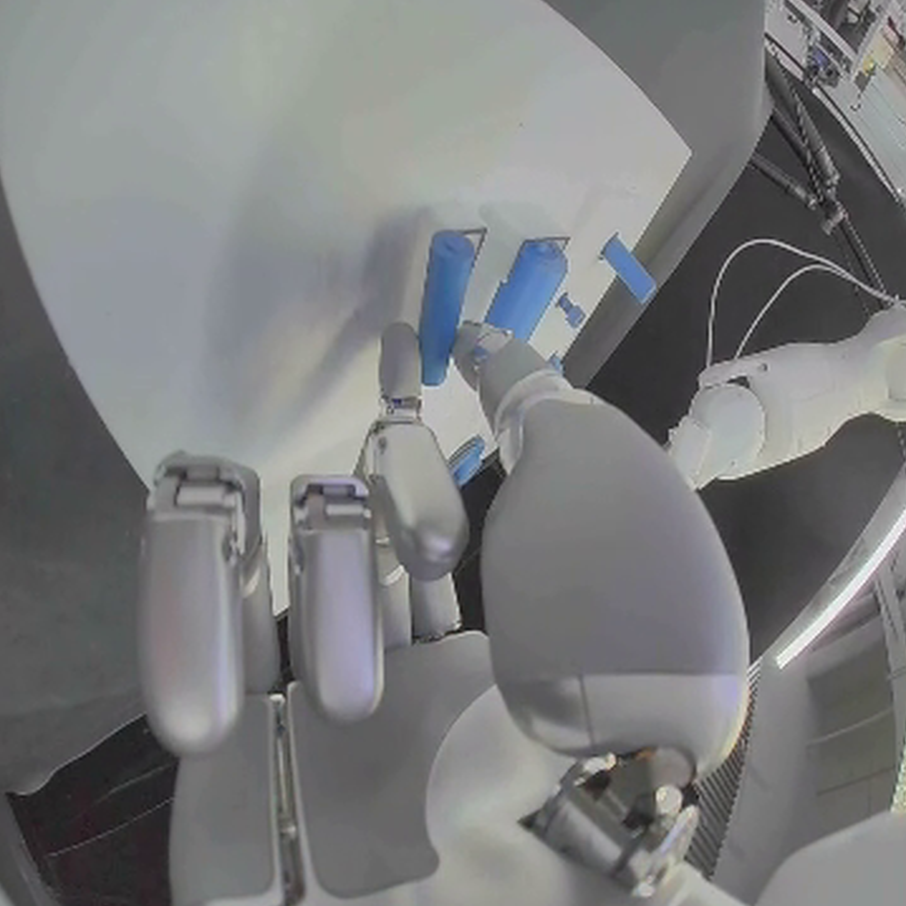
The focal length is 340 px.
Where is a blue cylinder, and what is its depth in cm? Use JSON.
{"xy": [538, 268], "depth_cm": 13.8}
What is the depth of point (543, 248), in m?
0.138
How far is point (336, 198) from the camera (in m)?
0.085
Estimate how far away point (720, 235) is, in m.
0.524
